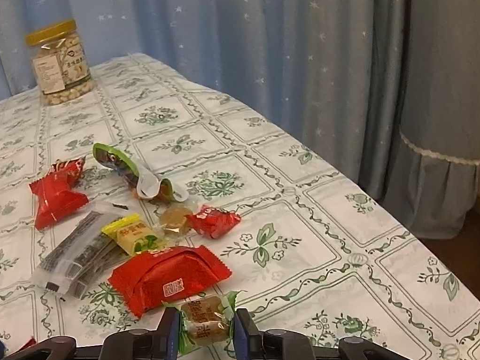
Can you estimate how wide the small red candy located at (x=214, y=220) actually is?
To fit around the small red candy located at (x=214, y=220), the fingers should spread 1in.
How far is the yellow candy located at (x=132, y=234) to the big red packet located at (x=167, y=279)?
The vector from the yellow candy located at (x=132, y=234) to the big red packet located at (x=167, y=279) has a length of 2in.
Do you think the flowered tablecloth located at (x=324, y=237) or the green pouch located at (x=132, y=171) is closer to the camera?
Of the flowered tablecloth located at (x=324, y=237) and the green pouch located at (x=132, y=171), nearest the camera position is the flowered tablecloth.
So how far is the green-wrapped brown candy located at (x=207, y=321) from the green pouch located at (x=132, y=171)?
In the real scene, the green-wrapped brown candy located at (x=207, y=321) and the green pouch located at (x=132, y=171) are separated by 7in, point to point.
